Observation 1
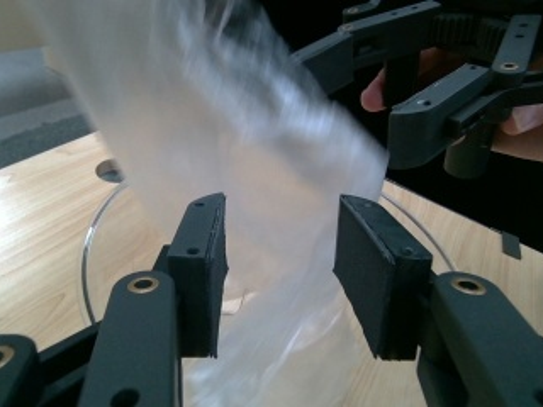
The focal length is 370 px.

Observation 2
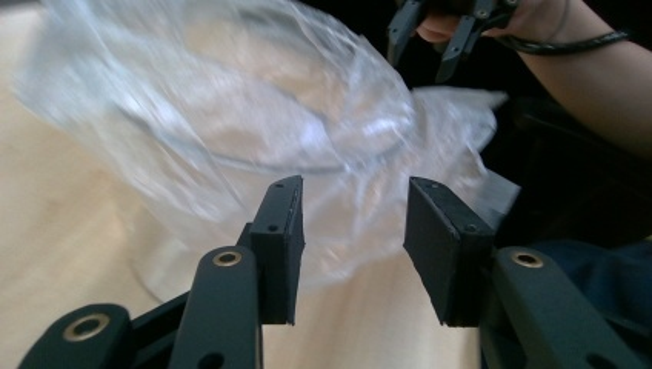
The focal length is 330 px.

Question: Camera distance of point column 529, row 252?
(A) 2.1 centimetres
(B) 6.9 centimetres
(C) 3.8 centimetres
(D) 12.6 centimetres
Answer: B

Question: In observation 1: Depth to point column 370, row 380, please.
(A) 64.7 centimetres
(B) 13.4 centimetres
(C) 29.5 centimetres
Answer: C

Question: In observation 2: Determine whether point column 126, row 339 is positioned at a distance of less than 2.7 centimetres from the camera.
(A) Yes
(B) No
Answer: B

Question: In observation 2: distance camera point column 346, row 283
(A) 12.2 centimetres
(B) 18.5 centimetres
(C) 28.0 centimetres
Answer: C

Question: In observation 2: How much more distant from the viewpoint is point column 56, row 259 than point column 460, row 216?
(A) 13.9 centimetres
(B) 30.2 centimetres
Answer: A

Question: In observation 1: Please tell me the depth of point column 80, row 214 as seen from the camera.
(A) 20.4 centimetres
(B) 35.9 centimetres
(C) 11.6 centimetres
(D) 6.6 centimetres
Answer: B

